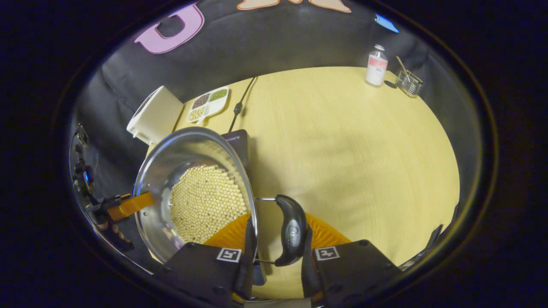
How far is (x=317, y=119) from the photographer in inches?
9.83

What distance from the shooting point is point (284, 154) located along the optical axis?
9.05 inches

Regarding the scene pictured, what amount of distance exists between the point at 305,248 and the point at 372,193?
16.0 centimetres

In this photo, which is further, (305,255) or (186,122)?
(186,122)

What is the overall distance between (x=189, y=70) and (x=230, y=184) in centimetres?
48.3

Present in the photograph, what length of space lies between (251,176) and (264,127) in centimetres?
11.4

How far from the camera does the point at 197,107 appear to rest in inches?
14.18

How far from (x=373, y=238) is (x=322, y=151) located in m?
0.186

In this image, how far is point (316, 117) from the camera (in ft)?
0.829

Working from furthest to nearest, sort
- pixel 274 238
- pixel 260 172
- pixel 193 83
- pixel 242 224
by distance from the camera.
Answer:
pixel 193 83, pixel 260 172, pixel 274 238, pixel 242 224

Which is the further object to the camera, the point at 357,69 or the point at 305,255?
the point at 357,69

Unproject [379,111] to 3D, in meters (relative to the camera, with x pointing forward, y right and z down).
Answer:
(0.230, 0.241, -0.120)

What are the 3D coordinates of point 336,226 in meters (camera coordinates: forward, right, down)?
(0.158, 0.088, 0.113)

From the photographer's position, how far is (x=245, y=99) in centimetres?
32.7

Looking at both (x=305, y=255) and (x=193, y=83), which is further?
(x=193, y=83)

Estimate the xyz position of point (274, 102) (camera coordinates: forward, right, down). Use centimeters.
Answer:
(29.9, -0.1, -14.8)

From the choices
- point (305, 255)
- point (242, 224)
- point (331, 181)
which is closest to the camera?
point (305, 255)

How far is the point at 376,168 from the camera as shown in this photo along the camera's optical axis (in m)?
0.182

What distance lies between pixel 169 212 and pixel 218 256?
253mm

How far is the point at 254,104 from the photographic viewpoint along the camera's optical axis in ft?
1.017

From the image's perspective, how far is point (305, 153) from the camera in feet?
0.732

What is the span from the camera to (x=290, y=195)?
7.73 inches

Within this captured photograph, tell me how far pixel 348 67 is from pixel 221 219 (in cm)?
61.2
